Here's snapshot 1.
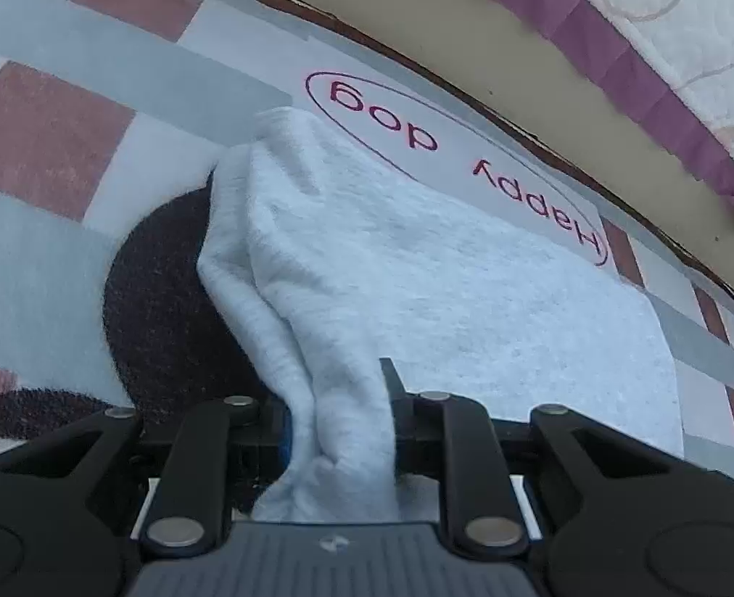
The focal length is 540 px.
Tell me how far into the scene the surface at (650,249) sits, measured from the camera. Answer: 512 mm
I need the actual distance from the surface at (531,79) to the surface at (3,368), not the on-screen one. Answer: 435 mm
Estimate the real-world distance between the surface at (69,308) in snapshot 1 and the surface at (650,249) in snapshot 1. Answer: 534 mm
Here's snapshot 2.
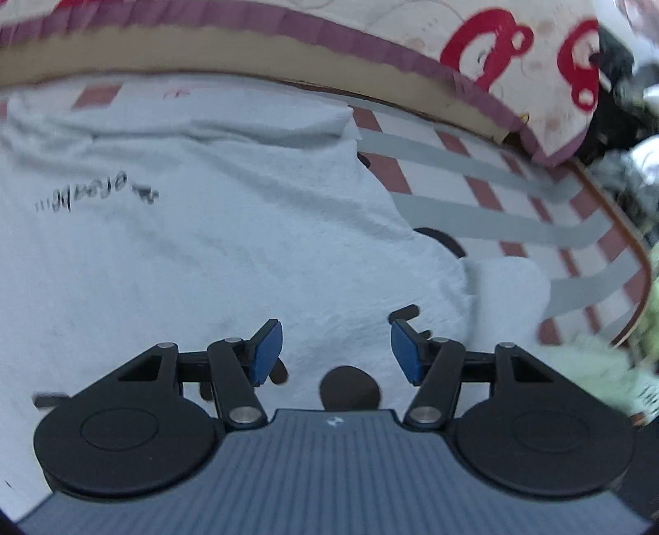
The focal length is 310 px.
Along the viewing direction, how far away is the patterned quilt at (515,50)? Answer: 433 mm
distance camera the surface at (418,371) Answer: 102 mm
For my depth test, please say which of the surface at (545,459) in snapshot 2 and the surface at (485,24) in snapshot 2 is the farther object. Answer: the surface at (485,24) in snapshot 2
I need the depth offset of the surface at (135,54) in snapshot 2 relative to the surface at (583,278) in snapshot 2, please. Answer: -232 mm
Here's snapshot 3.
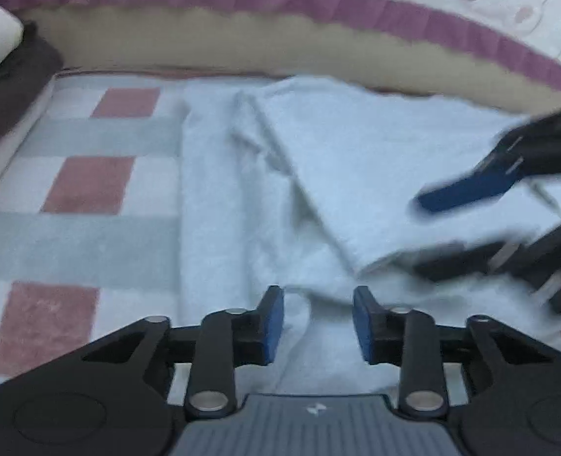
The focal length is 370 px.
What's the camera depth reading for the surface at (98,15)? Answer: 358 mm
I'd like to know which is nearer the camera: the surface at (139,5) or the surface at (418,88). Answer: the surface at (139,5)
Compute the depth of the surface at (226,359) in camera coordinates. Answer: 77 mm
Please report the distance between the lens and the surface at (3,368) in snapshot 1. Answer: 151 mm
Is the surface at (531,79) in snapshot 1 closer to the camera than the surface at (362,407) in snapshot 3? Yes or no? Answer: no
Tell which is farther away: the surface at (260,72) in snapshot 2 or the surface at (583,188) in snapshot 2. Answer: the surface at (583,188) in snapshot 2
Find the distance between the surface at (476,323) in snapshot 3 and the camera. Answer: 88 mm
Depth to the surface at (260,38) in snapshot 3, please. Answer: 415 mm
